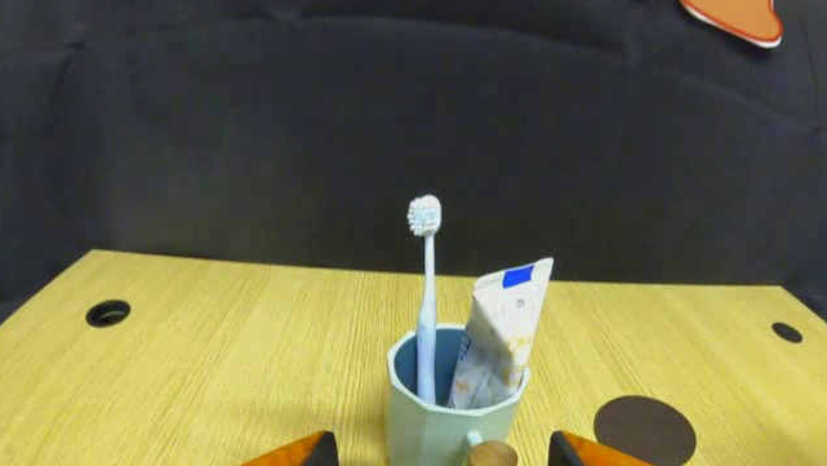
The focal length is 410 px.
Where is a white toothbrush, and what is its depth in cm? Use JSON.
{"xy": [427, 208], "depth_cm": 21.4}
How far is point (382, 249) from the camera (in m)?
0.497
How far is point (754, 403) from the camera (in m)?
0.313
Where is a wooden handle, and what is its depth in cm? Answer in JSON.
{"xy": [490, 464], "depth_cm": 15.4}
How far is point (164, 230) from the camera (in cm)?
46.8
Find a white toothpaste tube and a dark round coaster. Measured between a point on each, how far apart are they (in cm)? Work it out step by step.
White toothpaste tube: at (507, 298), depth ≈ 17.5 cm
Dark round coaster: at (645, 427), depth ≈ 29.2 cm
Offset across the image ≈ 20.8 cm
Depth offset = 29.2 − 17.5 = 11.7 cm
Distance = √(offset across the image² + depth offset²) = √(20.8² + 11.7²) = 23.9 cm
